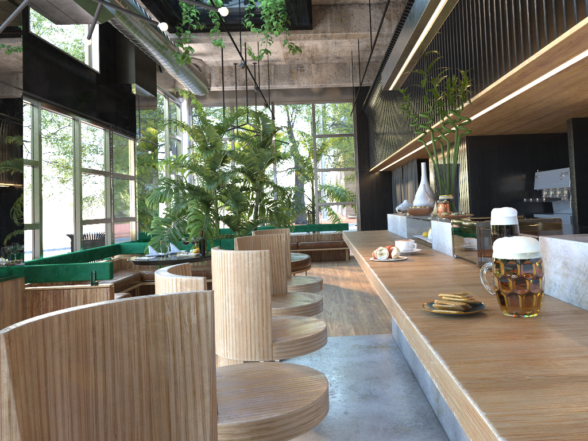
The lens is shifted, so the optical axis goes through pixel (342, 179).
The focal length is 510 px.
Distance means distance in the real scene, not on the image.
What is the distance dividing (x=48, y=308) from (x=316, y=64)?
7.93 metres

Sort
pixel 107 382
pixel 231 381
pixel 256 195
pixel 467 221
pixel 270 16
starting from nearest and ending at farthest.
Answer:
pixel 107 382
pixel 231 381
pixel 467 221
pixel 270 16
pixel 256 195

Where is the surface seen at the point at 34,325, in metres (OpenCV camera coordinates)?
(-0.56, 0.27, 0.93)

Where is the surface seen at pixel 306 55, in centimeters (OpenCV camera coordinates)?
(-77, -261, 1076)

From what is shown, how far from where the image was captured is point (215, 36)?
793cm

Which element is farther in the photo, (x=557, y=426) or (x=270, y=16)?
(x=270, y=16)

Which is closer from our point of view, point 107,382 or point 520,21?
point 107,382

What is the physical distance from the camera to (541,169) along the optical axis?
232 inches

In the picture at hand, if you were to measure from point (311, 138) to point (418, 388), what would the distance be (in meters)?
9.38

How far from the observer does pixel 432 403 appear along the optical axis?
2855 mm

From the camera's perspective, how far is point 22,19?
191 inches

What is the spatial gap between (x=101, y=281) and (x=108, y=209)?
1.71m

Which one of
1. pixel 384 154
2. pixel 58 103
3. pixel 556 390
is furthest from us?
pixel 384 154

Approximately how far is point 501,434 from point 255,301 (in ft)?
5.85

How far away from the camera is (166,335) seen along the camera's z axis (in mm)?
1148

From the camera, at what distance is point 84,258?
6.46m

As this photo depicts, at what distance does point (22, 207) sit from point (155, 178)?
3.91 m

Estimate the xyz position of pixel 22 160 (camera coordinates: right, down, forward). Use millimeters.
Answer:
(-3003, -180, 4785)

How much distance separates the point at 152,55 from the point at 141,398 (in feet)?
22.7

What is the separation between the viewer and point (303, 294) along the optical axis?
3400 mm

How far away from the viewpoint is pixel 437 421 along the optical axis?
2681 mm

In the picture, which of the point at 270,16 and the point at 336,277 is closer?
the point at 270,16

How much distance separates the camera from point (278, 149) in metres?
12.1
